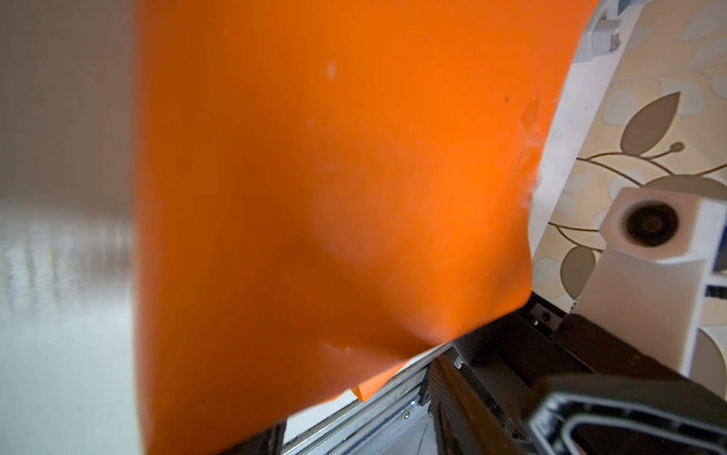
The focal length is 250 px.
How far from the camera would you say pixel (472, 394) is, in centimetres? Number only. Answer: 7.4
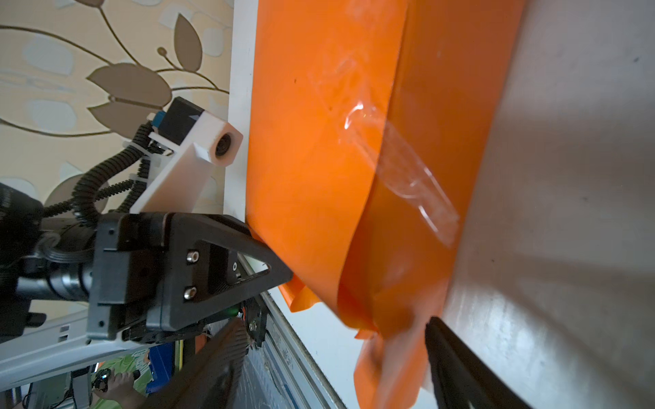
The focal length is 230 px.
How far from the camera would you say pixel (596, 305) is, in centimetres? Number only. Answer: 8.6
